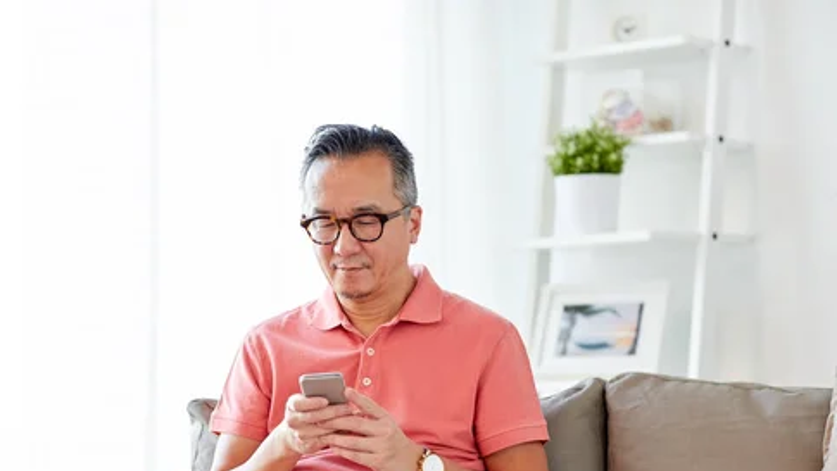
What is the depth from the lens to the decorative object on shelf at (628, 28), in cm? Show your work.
Edge pixels: (611, 28), (645, 28)
Real size parallel to the image plane: about 8.1 cm
Size in pixels = 645 - 611 = 34 px
Focal length: about 1550 px
Depth = focal length * real size / size in pixels = 1550 * 8.1 / 34 = 369.3 cm
